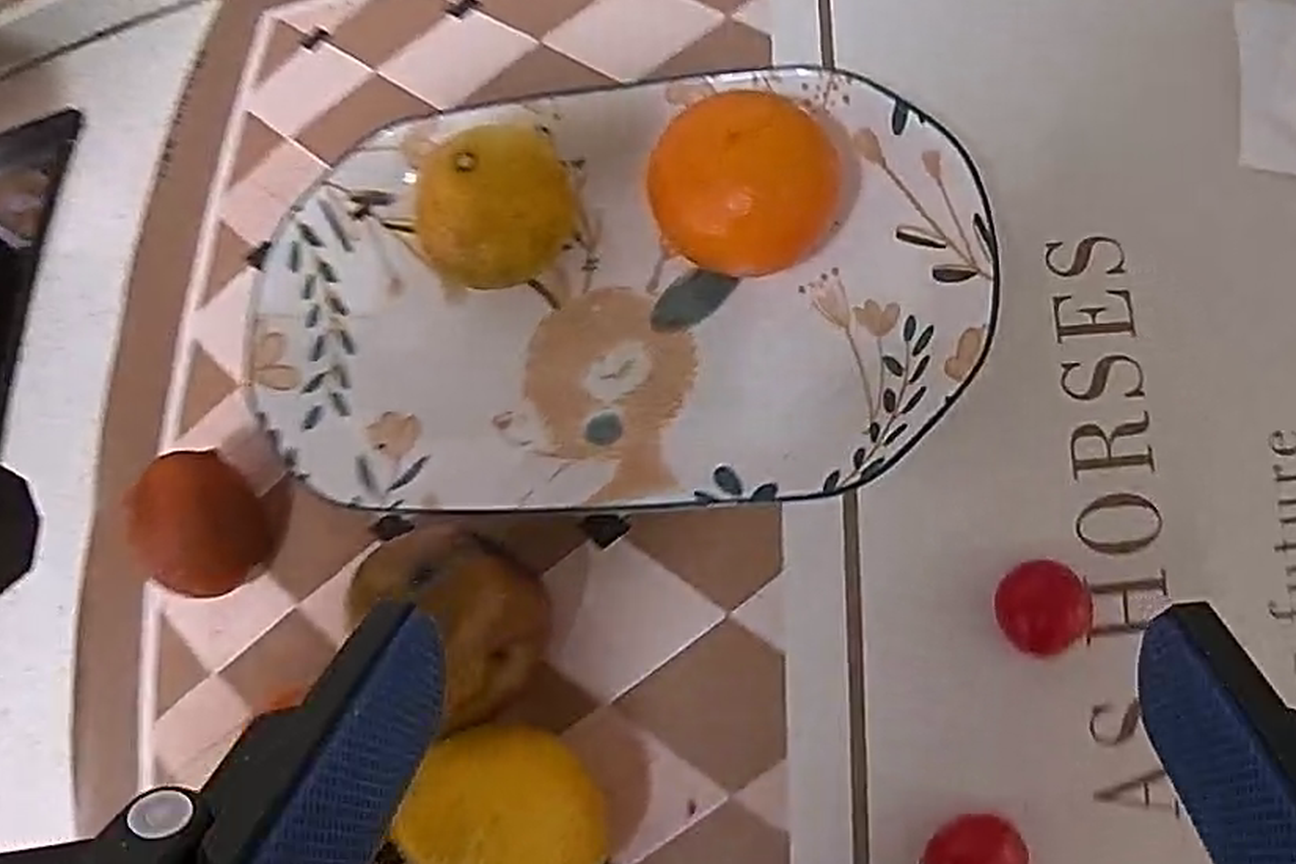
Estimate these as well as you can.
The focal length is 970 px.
Question: To fill a windowsill from end to end, which would you need a greater number of, the large orange at (746, 162) or the oval deer-patterned plate at (624, 382)?
(A) the large orange (B) the oval deer-patterned plate
Answer: A

Question: If told to leave out the narrower object, which of the oval deer-patterned plate at (624, 382) or the large orange at (746, 162) would you keep?
(A) the oval deer-patterned plate (B) the large orange
Answer: A

